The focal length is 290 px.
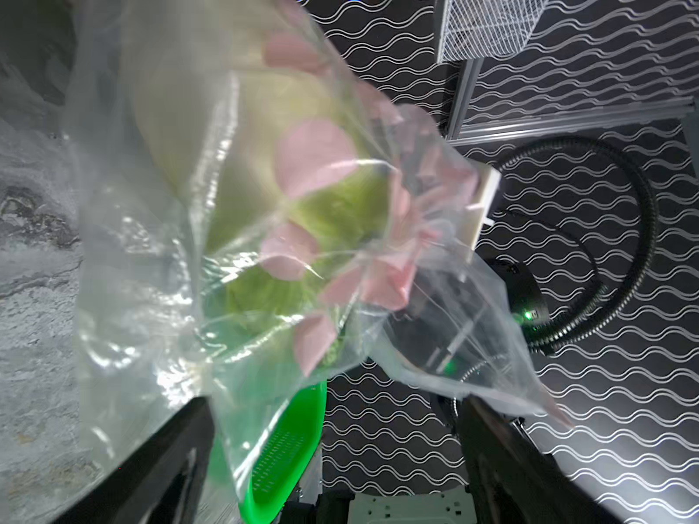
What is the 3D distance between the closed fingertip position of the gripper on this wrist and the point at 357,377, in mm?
763

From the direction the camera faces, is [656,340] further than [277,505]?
Yes

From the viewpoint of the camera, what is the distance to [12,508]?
0.600 feet

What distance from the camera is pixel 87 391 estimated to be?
8.86 inches

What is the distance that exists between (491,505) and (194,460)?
84mm

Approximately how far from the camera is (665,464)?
0.657m

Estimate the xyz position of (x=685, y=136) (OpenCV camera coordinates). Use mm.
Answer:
(810, -285, 725)

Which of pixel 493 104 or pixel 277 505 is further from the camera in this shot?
pixel 493 104

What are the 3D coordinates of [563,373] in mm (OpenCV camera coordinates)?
(495, 239, 711)

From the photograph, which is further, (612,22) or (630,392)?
(630,392)

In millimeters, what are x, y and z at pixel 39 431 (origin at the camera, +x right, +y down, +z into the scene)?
(-210, 107, 195)

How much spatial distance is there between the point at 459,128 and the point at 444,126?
58 mm

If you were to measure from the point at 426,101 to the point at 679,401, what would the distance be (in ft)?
2.688

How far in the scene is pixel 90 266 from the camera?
8.71 inches

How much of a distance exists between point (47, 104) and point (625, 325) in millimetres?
1009

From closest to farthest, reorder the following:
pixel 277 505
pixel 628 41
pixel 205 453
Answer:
pixel 205 453 → pixel 277 505 → pixel 628 41

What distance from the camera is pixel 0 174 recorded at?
17.2cm

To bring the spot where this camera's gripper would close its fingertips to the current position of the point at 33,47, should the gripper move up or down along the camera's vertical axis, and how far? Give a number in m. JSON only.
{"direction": "up", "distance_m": 0.185}

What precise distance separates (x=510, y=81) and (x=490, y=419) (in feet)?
2.488

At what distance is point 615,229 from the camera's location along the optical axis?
728 mm

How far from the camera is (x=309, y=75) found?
9.7cm

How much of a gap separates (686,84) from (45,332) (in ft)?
3.821

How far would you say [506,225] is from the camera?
2.561ft

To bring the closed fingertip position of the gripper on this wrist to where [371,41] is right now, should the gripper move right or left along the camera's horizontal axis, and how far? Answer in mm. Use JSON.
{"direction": "right", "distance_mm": 45}

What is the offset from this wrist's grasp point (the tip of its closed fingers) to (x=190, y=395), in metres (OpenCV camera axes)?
(-0.131, 0.060, 0.151)

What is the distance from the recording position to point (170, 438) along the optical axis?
0.249ft

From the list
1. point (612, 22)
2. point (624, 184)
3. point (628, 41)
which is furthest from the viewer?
point (624, 184)
